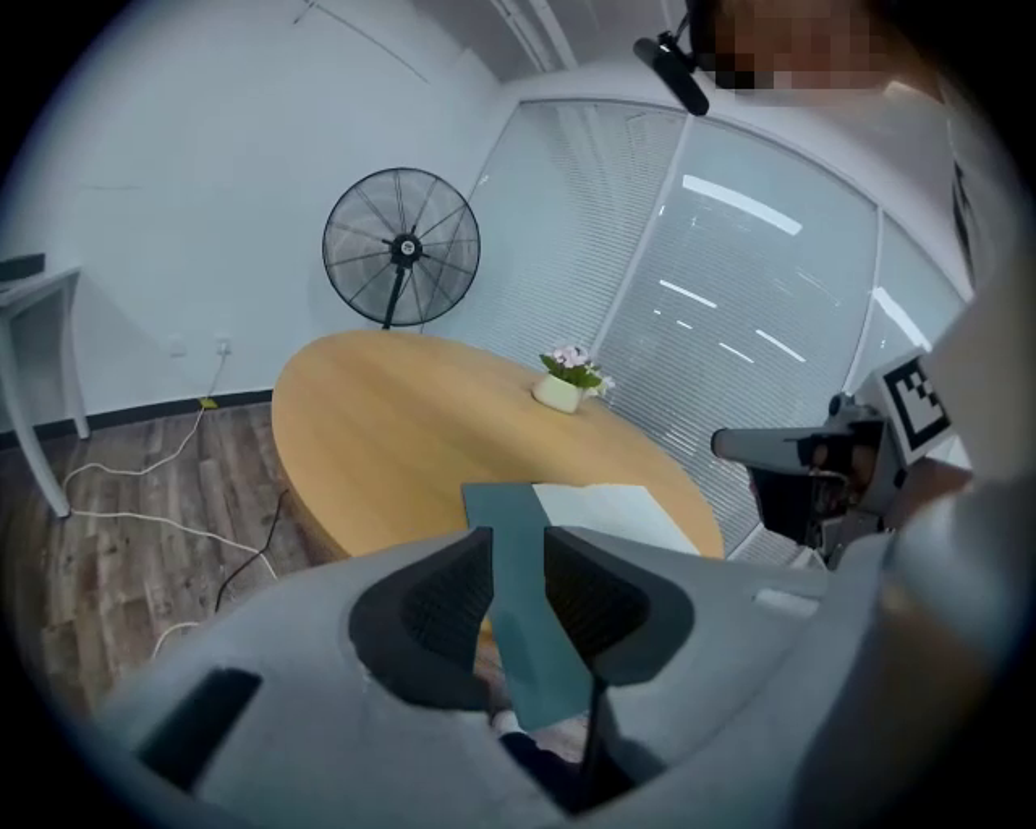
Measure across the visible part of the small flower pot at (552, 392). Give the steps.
Physical size ≈ 12.3 cm
Edges: (536, 384), (578, 405)
Apparent size = sqrt((578 - 536)^2 + (405 - 384)^2) = 47 px
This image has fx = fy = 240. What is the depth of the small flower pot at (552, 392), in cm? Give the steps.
Depth = focal length * physical size / apparent size = 240 * 12.3 / 47 = 62.8 cm
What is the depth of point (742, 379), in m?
0.792
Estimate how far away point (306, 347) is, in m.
0.358
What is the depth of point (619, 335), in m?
1.007
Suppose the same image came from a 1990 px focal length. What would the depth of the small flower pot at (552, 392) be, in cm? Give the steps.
Depth = focal length * physical size / apparent size = 1990 * 12.3 / 47 = 520.8 cm
